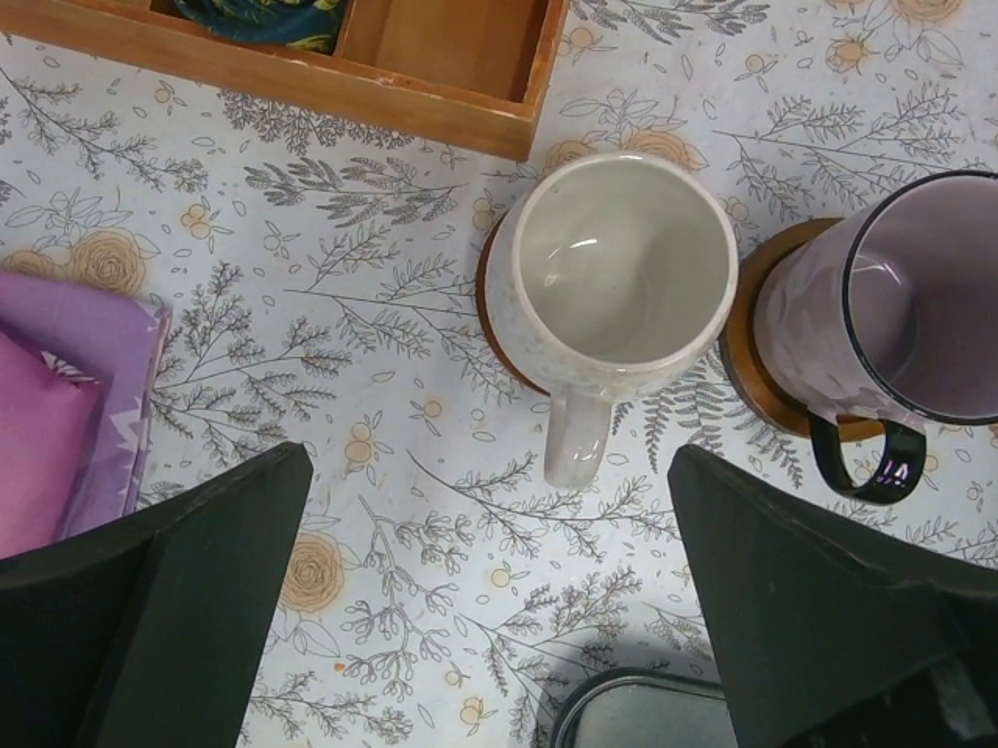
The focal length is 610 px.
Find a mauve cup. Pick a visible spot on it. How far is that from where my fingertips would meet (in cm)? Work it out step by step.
Where the fingertips would meet: at (487, 458), depth ≈ 14.9 cm
Mauve cup: at (875, 323), depth ≈ 28.7 cm
Ahead = object depth - fingertip depth = 28.7 - 14.9 = 13.8 cm
Right of the fingertips ≈ 18.2 cm
Down from the fingertips ≈ -4.7 cm
Total distance = √(ahead² + right² + down²) = √(13.8² + 18.2² + (-4.7)²) = 23.3 cm
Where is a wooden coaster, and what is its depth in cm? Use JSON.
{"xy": [774, 405], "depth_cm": 28.9}
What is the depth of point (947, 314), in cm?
26.5
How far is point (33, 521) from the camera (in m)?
0.258
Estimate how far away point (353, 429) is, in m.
0.299
